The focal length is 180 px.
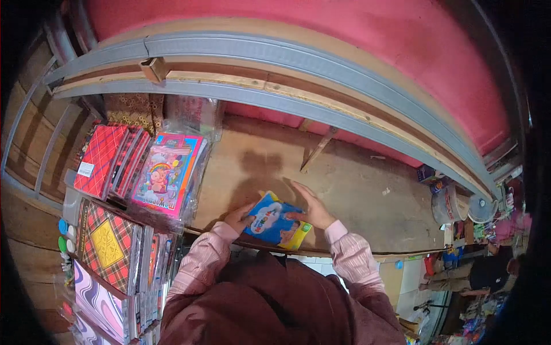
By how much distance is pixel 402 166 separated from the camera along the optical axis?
0.771 m

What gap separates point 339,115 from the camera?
9.43 inches

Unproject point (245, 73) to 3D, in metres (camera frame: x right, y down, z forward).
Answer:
(-0.034, -0.150, 0.238)

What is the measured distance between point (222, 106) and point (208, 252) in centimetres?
49.5

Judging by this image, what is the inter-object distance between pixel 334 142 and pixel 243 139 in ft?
1.288

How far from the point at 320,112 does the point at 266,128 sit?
0.490 m

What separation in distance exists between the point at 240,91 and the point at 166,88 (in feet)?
0.430

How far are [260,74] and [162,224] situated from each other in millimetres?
506

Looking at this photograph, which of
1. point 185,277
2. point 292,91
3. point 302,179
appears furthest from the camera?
point 302,179

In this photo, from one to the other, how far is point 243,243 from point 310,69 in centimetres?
48.1

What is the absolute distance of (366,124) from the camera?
240 millimetres

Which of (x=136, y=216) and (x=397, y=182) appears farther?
(x=397, y=182)

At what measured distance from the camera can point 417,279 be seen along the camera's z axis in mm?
1147

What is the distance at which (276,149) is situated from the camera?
697 mm

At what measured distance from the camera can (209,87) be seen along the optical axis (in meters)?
0.230

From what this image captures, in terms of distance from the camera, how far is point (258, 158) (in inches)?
26.35

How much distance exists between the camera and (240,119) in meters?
0.703

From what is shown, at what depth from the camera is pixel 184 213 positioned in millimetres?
505

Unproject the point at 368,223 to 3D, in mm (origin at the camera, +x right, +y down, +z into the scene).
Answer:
(410, 210, 619)

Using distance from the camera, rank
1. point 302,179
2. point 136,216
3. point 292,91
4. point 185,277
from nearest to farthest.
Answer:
1. point 292,91
2. point 185,277
3. point 136,216
4. point 302,179

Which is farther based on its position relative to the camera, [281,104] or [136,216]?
[136,216]

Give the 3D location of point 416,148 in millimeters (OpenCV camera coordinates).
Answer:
(290, -47, 252)

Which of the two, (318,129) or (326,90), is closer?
(326,90)
